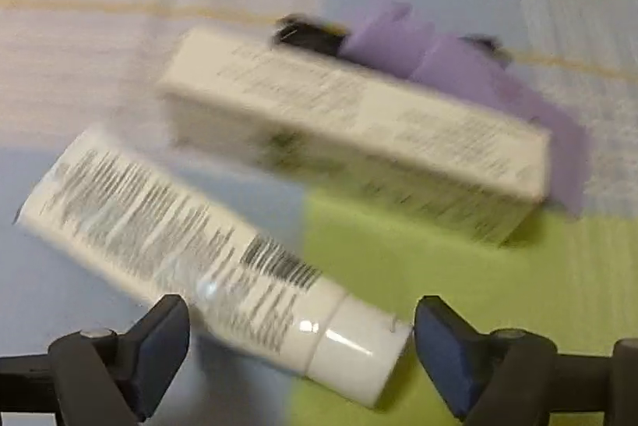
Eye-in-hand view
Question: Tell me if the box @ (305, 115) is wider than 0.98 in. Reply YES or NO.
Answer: YES

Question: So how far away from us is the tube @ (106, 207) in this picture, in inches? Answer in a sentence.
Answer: Seen from the camera, the tube @ (106, 207) lies at a depth of 7.4 in.

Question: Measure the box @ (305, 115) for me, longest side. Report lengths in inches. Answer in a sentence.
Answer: Judging from the image, the box @ (305, 115) is about 5.0 in long.

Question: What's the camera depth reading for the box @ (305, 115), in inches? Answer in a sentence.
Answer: The box @ (305, 115) sits 7.0 in from the camera.

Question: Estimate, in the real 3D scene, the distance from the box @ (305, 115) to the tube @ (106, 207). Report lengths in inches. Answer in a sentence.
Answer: distance from the box @ (305, 115) to the tube @ (106, 207) is roughly 2.9 in

